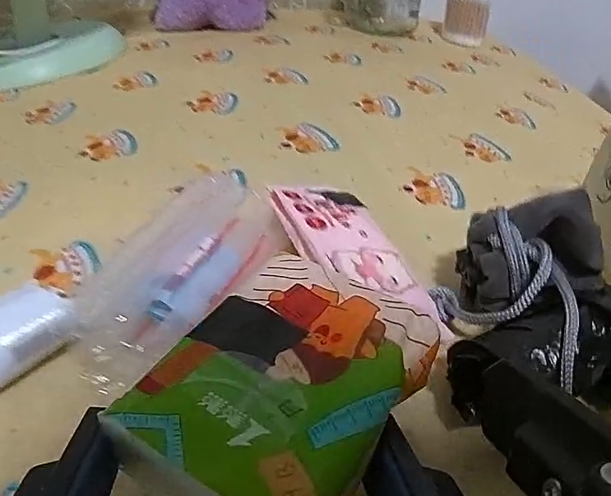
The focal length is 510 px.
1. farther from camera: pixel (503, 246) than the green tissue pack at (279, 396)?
Yes
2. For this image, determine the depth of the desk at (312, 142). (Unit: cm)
About 29.8 cm
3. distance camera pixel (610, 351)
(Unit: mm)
About 140 mm
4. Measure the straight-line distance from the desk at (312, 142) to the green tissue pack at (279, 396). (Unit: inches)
About 8.4 in
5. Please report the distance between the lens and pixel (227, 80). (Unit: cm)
About 37.7 cm
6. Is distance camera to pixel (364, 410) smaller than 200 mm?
Yes
